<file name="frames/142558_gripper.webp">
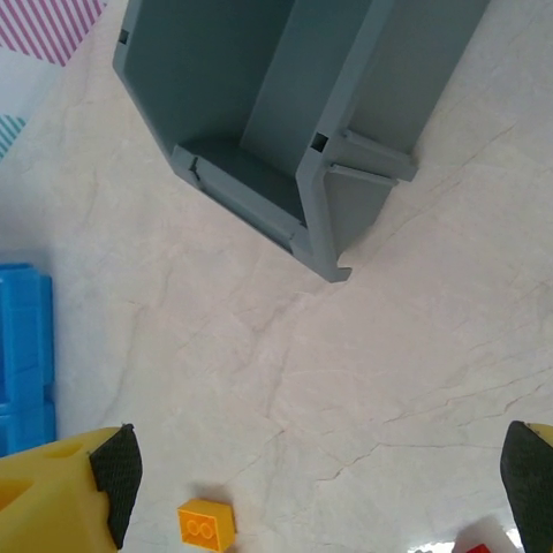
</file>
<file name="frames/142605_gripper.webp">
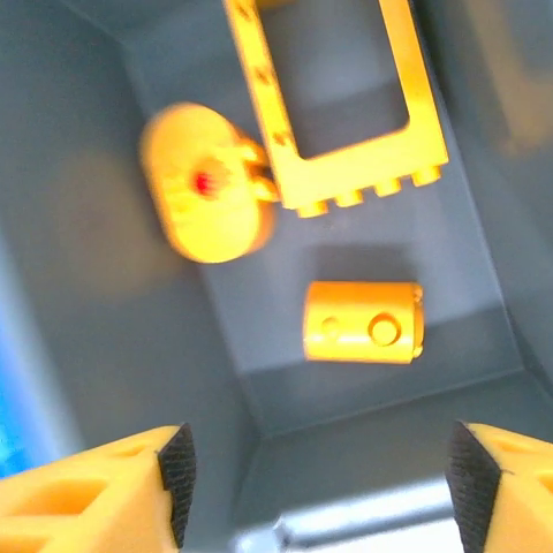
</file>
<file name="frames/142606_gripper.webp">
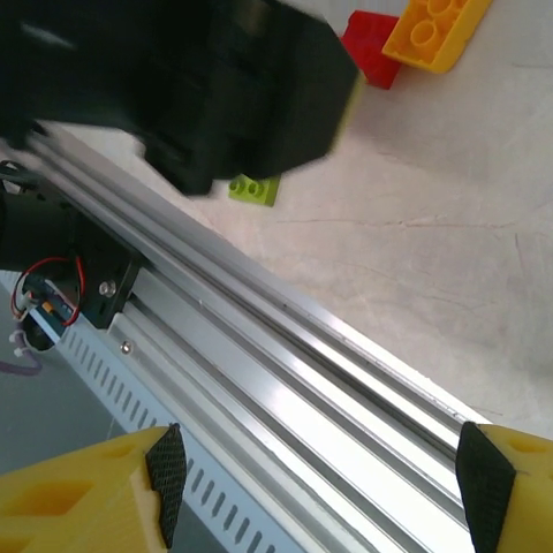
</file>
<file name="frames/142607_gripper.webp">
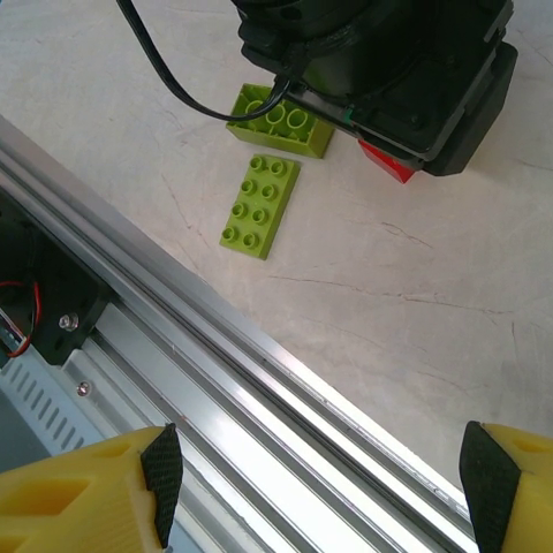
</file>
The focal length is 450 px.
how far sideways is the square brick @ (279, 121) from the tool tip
Left: 2.3 cm
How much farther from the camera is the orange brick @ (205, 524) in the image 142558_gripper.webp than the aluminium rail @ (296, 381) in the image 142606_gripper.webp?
12.1 cm
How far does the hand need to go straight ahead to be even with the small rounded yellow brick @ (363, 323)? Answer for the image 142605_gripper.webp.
8.6 cm
